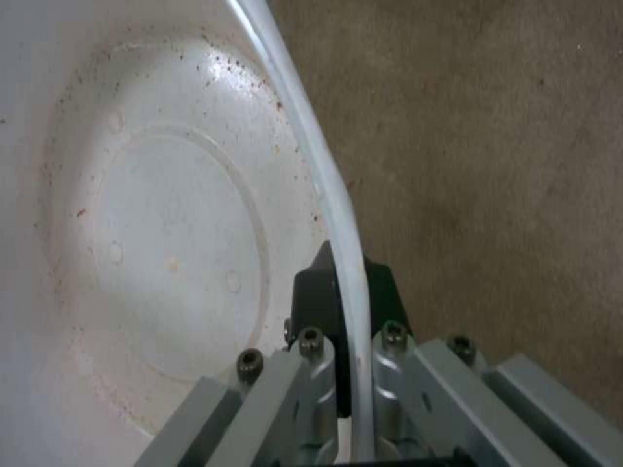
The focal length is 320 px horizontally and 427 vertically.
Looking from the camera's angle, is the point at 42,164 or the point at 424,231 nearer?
the point at 42,164

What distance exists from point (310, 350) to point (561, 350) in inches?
28.77

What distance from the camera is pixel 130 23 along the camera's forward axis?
170mm

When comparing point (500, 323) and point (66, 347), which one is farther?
point (500, 323)

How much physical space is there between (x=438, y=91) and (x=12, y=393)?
0.673 meters

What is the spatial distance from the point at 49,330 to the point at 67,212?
0.059m

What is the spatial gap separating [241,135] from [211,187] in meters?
0.030

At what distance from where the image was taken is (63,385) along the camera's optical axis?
0.201 meters

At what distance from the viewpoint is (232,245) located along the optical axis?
18.8 centimetres

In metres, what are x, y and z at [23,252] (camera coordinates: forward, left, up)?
(0.195, 0.180, -0.008)

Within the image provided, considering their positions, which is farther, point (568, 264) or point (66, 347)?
point (568, 264)

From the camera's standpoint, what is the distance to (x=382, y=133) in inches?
26.31

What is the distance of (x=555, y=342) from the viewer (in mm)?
614

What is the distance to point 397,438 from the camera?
0.096 metres

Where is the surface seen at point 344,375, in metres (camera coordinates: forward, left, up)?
(0.100, -0.011, -0.033)

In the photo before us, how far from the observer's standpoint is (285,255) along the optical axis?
18.3 centimetres

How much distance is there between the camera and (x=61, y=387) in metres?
0.201

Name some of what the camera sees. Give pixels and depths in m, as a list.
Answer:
- round white bowl [149, 234]: 0.195 m
